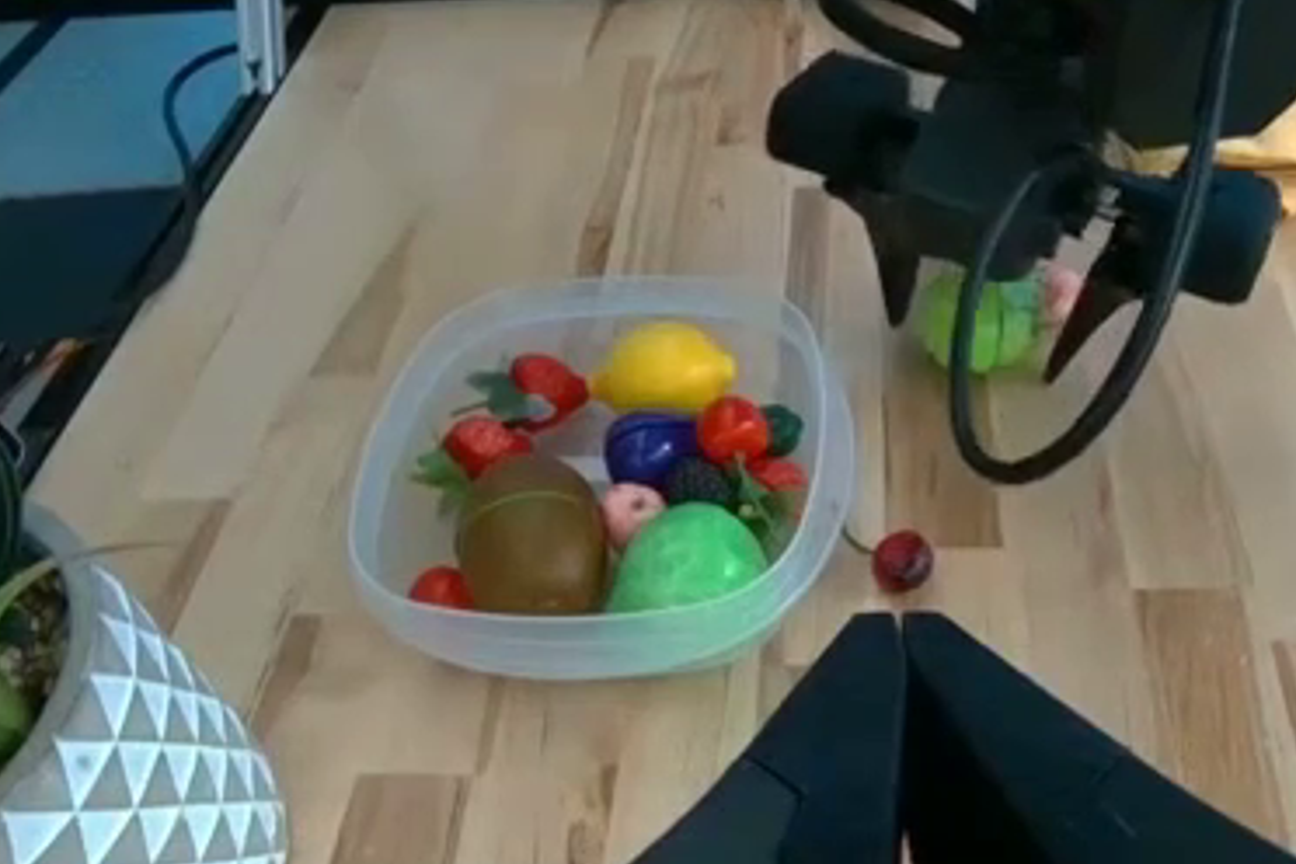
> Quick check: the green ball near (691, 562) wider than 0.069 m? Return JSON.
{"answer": false}
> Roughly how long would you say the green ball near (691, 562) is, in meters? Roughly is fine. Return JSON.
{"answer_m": 0.05}
